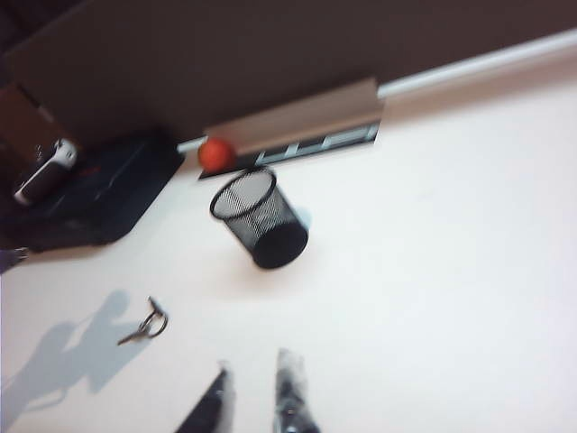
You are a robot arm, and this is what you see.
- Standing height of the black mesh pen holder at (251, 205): 3.8 inches
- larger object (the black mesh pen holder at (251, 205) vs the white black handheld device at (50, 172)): The white black handheld device
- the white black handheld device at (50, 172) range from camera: 33.6 inches
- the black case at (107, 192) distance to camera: 29.6 inches
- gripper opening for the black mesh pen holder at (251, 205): 2.9 inches
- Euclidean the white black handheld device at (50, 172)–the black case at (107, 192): 7.9 inches
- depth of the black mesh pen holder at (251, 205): 20.8 inches
